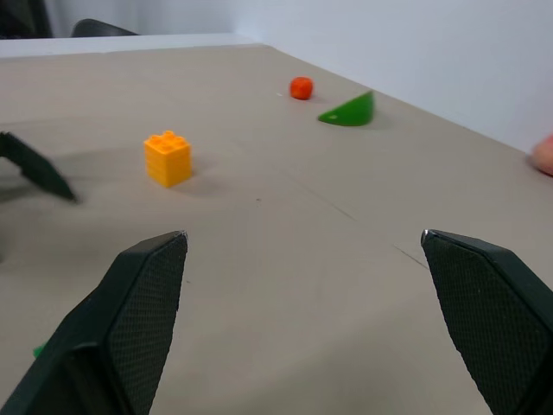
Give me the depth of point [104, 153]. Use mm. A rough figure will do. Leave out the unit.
348
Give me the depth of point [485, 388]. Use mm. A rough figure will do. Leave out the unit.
73
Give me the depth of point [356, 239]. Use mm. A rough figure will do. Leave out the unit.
295
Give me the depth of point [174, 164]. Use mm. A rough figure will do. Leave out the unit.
311
